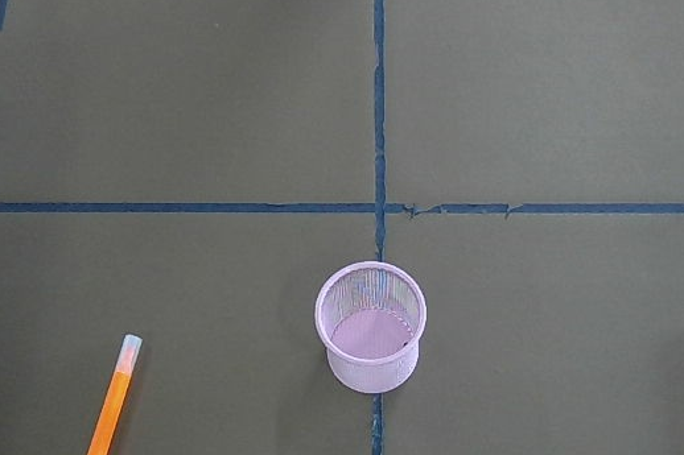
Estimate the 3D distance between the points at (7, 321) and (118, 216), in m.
0.141
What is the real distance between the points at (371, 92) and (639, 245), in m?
0.310
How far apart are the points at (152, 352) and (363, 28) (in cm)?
40.8
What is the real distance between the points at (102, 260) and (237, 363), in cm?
16.9
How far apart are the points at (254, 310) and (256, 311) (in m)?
0.003
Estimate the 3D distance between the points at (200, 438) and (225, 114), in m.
0.335
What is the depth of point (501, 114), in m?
0.936
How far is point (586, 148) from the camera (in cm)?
92.7
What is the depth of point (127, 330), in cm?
85.4
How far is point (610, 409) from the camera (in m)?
0.827
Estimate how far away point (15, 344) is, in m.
0.847
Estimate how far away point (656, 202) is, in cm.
90.2
